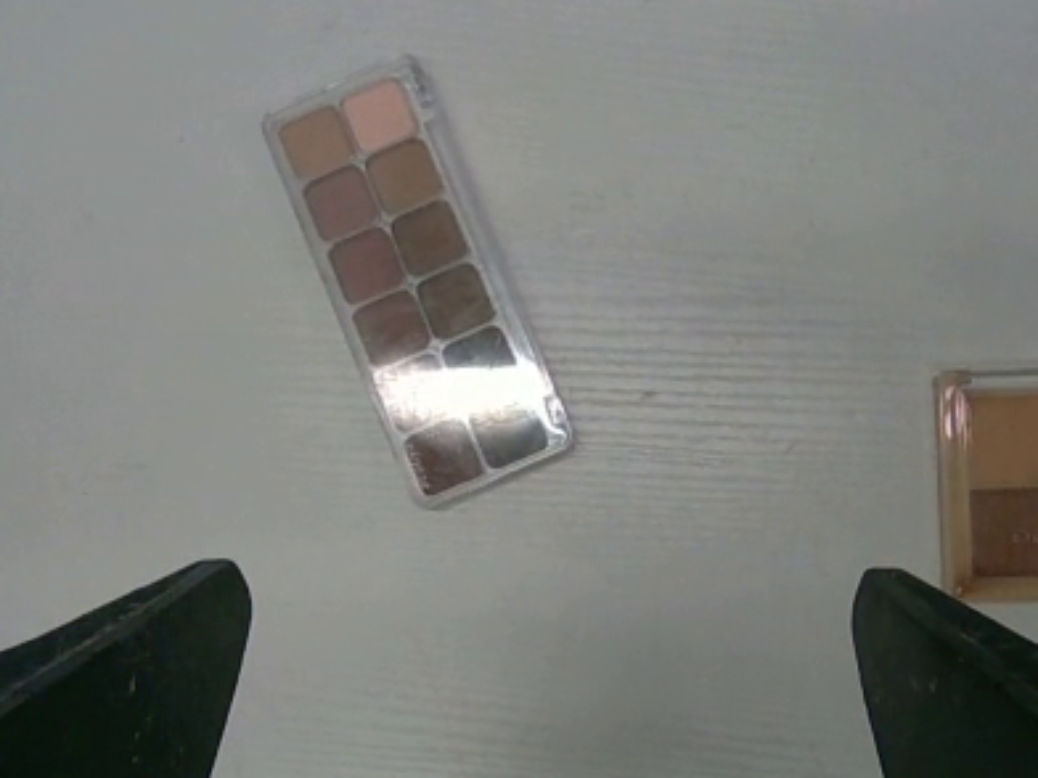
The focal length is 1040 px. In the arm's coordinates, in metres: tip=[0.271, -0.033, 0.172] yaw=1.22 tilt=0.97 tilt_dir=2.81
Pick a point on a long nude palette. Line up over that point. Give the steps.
Long nude palette: at (417, 284)
Going straight down, the gripper lands at: (584, 568)
Gap right in the picture: about -0.051 m
Gap up in the picture: about 0.085 m
Picture right, in the arm's axes = (cos(yaw), sin(yaw)) = (cos(1.22), sin(1.22)) = (0.344, 0.939)
Picture up, in the arm's axes = (-sin(yaw), cos(yaw)) = (-0.939, 0.344)
Move = gap right * picture right + gap up * picture up = -0.051 * (0.344, 0.939) + 0.085 * (-0.939, 0.344) = (-0.097, -0.019) m
Target = tip + move = (0.271, -0.033) + (-0.097, -0.019) = (0.174, -0.052) m
Distance to move = sqrt((-0.097)^2 + (-0.019)^2) = 0.099 m
Already lined up (within 0.02 m)? 0.099 >= 0.02, so no
